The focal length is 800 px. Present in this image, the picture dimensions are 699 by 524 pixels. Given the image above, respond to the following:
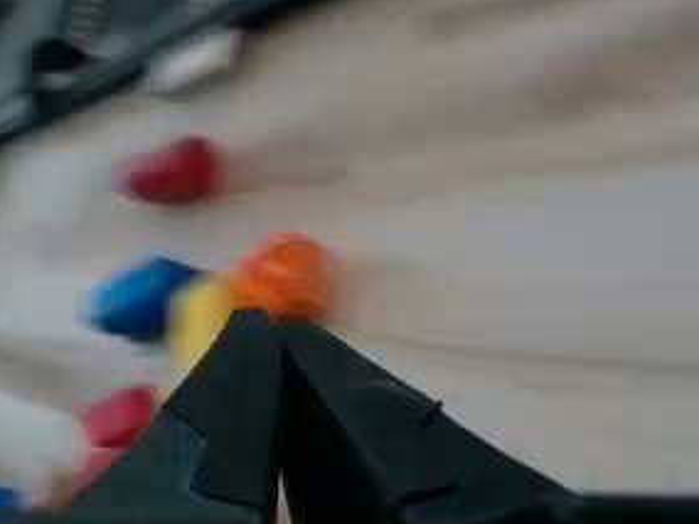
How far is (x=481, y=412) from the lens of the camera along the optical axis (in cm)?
26.4

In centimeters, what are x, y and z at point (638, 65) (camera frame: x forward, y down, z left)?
(26.4, -6.2, -8.8)

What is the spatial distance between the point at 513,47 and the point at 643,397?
13.7 centimetres

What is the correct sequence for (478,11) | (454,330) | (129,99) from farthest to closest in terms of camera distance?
(129,99) → (478,11) → (454,330)

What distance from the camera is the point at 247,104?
426mm

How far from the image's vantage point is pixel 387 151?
0.335 m

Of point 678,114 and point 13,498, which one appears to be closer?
point 678,114

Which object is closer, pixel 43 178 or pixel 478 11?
pixel 478 11

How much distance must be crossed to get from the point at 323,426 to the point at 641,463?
0.551 feet

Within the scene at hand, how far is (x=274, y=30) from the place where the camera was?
433mm

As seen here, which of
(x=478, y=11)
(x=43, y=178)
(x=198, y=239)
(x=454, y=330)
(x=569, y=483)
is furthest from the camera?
(x=43, y=178)

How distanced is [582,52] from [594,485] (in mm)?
139

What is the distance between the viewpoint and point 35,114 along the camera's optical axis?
25.41 inches

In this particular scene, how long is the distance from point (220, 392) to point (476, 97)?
0.249m

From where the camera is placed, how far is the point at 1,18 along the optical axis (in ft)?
12.267

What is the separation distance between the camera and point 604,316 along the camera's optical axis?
24.6 cm

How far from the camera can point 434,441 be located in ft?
0.240

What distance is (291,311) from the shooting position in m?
0.324

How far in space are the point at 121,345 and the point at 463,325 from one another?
23.1 centimetres

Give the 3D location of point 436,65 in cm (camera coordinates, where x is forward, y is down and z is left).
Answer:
(33.1, -8.0, -3.4)

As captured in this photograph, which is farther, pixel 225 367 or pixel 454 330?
pixel 454 330

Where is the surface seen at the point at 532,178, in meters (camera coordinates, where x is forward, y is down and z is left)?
(0.279, -0.028, -0.059)
